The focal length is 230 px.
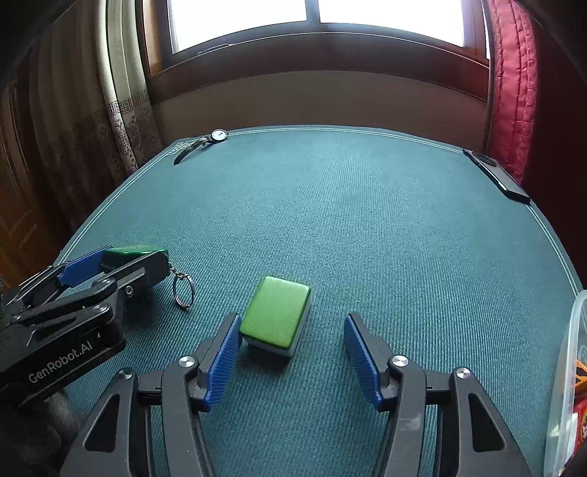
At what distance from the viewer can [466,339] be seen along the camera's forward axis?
0.364 ft

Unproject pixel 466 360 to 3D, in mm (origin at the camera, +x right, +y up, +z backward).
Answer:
(108, -64, -102)

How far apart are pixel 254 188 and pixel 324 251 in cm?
12.0

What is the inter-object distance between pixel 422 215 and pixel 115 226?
37.1 cm

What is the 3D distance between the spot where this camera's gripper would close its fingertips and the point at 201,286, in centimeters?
7.7

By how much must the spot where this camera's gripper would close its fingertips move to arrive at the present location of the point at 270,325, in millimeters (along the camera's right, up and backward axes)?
(-14, 2, 16)

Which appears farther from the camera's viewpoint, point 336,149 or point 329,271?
point 336,149

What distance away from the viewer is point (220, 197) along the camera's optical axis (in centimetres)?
23.6

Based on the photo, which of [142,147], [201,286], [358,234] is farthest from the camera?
[142,147]

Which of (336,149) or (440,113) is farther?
(440,113)

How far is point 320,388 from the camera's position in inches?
4.21

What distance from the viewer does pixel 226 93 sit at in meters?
0.502

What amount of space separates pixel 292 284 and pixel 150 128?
83.1 cm

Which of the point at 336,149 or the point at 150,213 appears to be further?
the point at 336,149

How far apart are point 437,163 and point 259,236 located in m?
0.289

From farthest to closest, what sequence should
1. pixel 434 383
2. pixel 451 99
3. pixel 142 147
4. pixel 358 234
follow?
pixel 142 147
pixel 451 99
pixel 358 234
pixel 434 383

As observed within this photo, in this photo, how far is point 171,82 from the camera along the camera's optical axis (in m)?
0.482

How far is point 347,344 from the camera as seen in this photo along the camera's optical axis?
0.116 metres

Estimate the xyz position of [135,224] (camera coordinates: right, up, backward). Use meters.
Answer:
(-0.196, 0.043, -0.227)

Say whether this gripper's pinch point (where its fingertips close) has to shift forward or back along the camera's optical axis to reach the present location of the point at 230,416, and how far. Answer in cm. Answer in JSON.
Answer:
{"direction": "back", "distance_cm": 3.2}

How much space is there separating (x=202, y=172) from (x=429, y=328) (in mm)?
324

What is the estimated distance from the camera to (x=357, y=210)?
20.0cm

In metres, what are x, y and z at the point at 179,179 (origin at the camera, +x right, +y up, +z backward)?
(-0.170, 0.117, -0.290)

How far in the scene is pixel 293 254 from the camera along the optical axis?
17.1 centimetres

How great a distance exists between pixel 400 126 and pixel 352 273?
0.530m

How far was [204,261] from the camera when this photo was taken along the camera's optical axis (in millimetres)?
173

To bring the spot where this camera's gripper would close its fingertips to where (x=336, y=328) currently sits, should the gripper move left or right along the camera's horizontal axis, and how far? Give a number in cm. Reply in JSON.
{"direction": "right", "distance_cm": 2.4}
